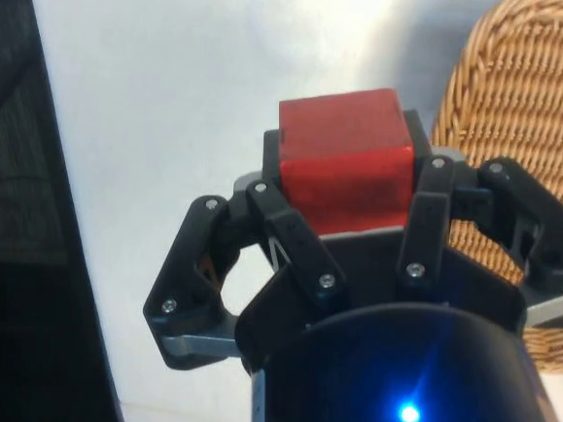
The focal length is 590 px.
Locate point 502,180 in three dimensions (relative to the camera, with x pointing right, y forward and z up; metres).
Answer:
(0.063, 0.171, 0.009)

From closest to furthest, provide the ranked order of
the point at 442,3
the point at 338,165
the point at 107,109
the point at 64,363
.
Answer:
the point at 338,165, the point at 442,3, the point at 107,109, the point at 64,363

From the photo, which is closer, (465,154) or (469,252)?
(465,154)

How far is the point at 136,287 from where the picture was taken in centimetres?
50.8

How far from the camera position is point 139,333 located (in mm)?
548

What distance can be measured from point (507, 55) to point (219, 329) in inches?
11.14

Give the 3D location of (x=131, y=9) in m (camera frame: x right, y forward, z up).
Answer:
(-0.088, 0.350, 0.118)

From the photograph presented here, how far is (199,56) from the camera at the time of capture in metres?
0.368

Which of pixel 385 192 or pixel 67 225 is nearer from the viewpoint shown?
pixel 385 192

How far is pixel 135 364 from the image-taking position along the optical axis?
58.1 cm

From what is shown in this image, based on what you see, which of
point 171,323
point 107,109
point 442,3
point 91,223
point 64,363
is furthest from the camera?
point 64,363

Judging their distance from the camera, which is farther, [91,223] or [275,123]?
[91,223]

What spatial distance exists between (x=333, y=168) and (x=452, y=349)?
8.6 centimetres

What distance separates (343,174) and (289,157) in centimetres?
1.8

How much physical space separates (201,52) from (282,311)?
0.264m

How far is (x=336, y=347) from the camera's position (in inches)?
4.56

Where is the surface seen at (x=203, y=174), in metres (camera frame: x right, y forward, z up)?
(-0.056, 0.428, 0.026)

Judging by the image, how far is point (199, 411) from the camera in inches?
25.09

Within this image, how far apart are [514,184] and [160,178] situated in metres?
0.304

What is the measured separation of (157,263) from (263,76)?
193mm

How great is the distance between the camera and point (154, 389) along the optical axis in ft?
2.000

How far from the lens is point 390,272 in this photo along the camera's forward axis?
0.464ft

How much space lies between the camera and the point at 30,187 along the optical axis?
1.435 metres
